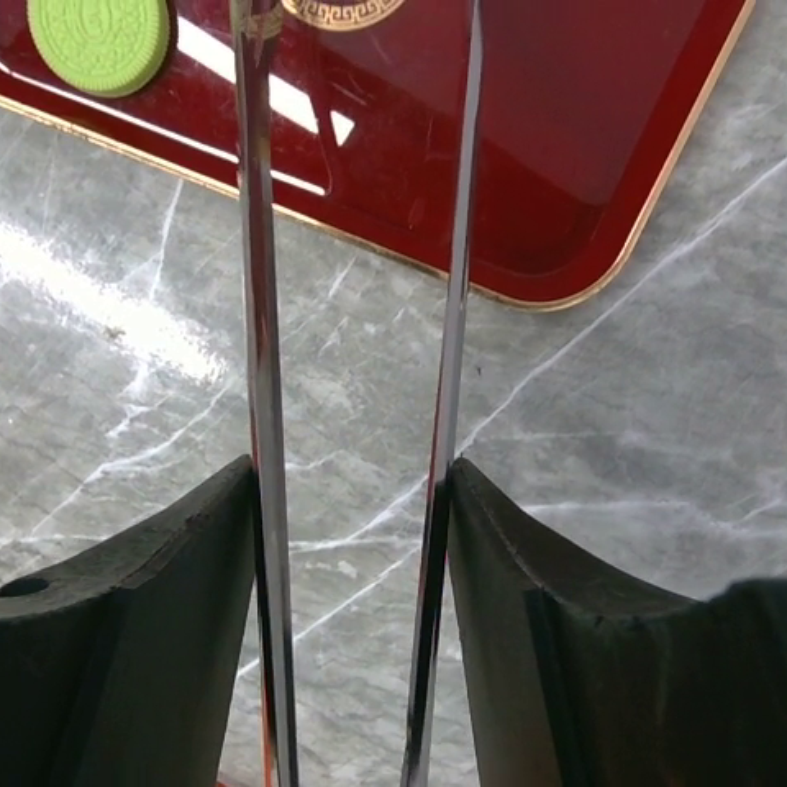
Question: Should a person facing the camera turn right to look at the green cookie?
Options: yes | no
Answer: yes

Question: From the camera's view, to sweep the green cookie away from the gripper, do you sweep to the right?
Options: yes | no
Answer: no

